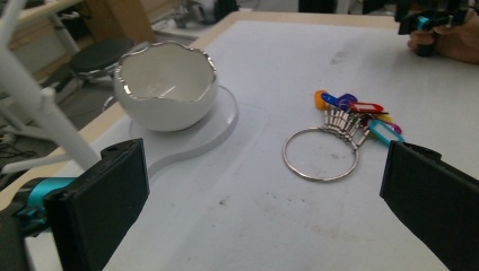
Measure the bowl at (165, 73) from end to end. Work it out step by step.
Real size ≈ 12.6 cm
Edges: (114, 86), (217, 86)
Size in the image = 217 - 114 = 103 px
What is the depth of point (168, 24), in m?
2.619
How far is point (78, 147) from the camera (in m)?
0.236
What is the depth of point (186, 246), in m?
0.237
